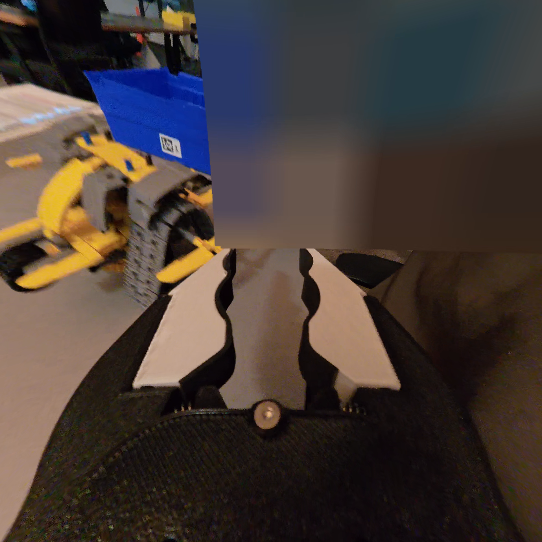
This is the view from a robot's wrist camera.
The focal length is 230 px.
Q1. What is the distance between point column 358, row 268 and point column 112, row 350, measured point to point?
(A) 88.4 centimeters (B) 44.4 centimeters (C) 176.0 centimeters
A1. (B)

Q2. What is the distance between point column 400, row 521 and point column 84, row 387, measured point to point?
(A) 3.8 centimeters (B) 7.6 centimeters (C) 15.4 centimeters (D) 31.0 centimeters
A2. (B)

Q3. What is the distance between point column 20, row 467 and point column 72, row 527, measured point to point?
(A) 9.4 centimeters (B) 35.0 centimeters (C) 18.1 centimeters
A3. (C)

